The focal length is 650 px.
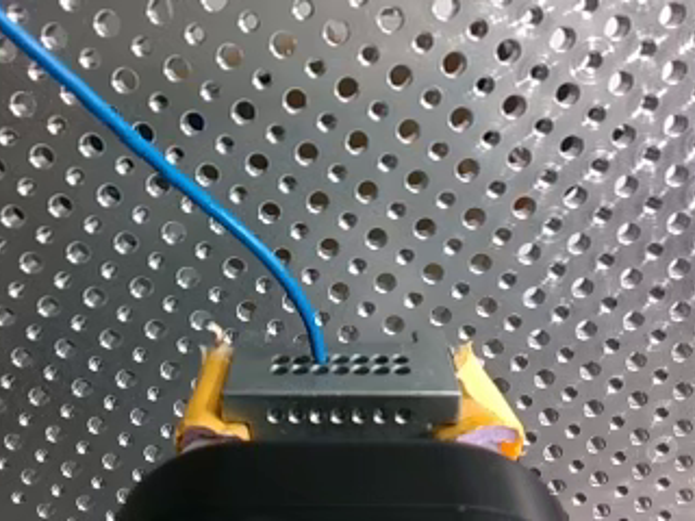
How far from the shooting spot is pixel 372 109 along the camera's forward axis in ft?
0.836

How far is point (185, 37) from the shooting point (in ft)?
0.785

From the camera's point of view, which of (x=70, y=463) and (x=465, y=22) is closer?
(x=465, y=22)

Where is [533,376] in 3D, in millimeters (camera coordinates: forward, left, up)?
(293, -82, -52)

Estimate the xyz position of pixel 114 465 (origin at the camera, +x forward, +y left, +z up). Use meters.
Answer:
(0.302, 0.110, -0.096)

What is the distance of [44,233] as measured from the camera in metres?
0.265

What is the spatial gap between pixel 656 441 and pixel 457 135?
0.572 feet

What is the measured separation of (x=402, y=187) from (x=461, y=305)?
0.189ft

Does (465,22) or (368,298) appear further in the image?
(368,298)

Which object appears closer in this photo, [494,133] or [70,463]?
[494,133]

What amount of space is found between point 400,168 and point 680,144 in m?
0.108

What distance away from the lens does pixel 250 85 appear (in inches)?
9.67

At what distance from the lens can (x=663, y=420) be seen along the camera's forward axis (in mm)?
303

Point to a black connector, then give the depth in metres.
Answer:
(342, 391), 0.111 metres

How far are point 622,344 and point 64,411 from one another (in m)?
0.250

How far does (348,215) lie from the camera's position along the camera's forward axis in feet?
0.888

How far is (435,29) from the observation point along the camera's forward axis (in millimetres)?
242

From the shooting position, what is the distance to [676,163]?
263 millimetres

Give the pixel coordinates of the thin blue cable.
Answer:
(190, 189)
